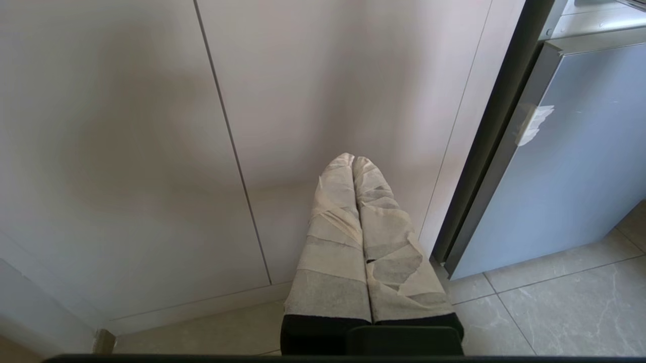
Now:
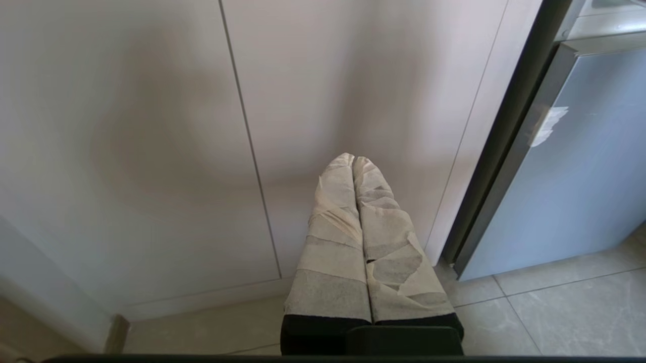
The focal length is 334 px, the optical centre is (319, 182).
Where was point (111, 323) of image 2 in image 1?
[96, 339]
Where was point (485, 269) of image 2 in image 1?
[476, 267]
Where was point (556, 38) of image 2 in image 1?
[540, 37]
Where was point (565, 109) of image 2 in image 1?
[551, 107]
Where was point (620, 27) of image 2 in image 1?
[602, 25]
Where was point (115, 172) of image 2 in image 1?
[92, 184]
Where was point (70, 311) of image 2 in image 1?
[50, 330]
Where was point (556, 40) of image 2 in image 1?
[541, 38]
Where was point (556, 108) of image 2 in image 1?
[542, 107]
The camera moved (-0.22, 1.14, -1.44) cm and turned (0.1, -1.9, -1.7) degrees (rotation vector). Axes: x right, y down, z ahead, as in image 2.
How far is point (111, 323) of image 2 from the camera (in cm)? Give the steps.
Match in image 1: (96, 339)
Lens distortion: small
Corrected for the turn = (96, 339) rotated by (-0.1, 1.9, 1.7) degrees = (107, 330)
Parallax in y = 330 − 323 = 7 px, too small to triangulate
Estimated depth ≈ 87.1 cm
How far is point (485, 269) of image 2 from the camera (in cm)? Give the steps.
Match in image 1: (476, 267)
Lens distortion: small
Corrected for the turn = (476, 267) rotated by (-0.1, 1.9, 1.7) degrees = (487, 274)
Parallax in y = 274 − 269 = 5 px, too small to triangulate
Estimated depth ≈ 102.3 cm
